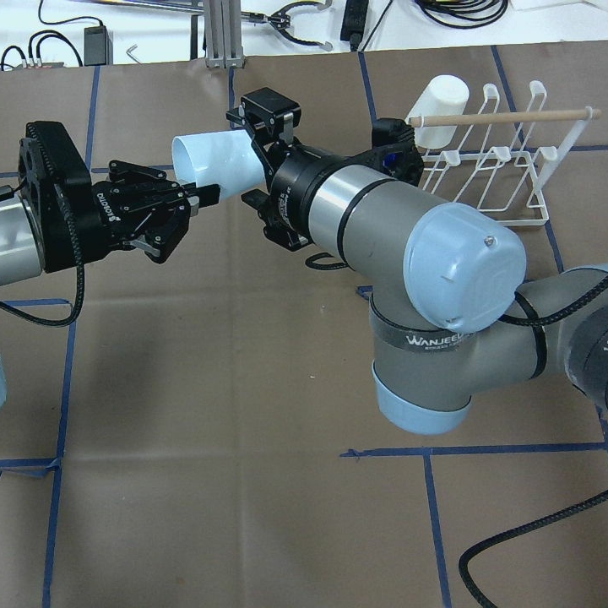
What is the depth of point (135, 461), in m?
0.794
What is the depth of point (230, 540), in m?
0.743
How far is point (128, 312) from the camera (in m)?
0.879
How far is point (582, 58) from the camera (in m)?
1.038
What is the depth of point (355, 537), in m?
0.740
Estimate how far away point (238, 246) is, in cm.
91.7
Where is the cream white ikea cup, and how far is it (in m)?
(445, 95), 0.817 m
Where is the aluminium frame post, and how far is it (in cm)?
(225, 51), 103.6 cm
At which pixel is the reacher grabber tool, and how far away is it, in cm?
(279, 17), 121.0 cm
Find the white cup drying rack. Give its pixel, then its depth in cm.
(532, 179), 92.3 cm
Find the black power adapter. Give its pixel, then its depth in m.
(354, 17), 1.191 m
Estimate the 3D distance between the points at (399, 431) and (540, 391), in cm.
20.3
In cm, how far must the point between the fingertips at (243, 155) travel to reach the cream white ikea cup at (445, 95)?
37.2
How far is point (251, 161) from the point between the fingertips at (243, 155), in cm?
2.1
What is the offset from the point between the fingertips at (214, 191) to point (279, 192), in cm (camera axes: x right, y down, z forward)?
5.7, 1.9, -9.4
